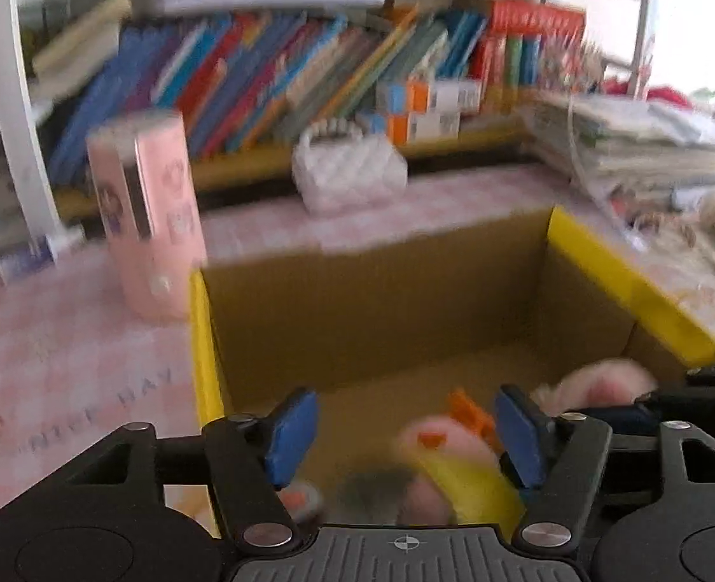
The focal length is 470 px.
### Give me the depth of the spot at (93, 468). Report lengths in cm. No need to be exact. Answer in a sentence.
The spot at (93, 468) has a depth from the camera of 8 cm.

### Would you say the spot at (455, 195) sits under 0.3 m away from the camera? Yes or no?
no

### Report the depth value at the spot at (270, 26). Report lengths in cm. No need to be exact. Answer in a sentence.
The distance between the lens and the spot at (270, 26) is 54 cm.

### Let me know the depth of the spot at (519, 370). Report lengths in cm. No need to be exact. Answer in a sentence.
From the viewpoint of this photo, the spot at (519, 370) is 34 cm away.

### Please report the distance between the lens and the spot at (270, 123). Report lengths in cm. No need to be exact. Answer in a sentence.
From the lens, the spot at (270, 123) is about 62 cm away.

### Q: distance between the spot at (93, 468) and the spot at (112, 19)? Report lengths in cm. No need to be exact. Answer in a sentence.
The distance separating the spot at (93, 468) and the spot at (112, 19) is roughly 56 cm.

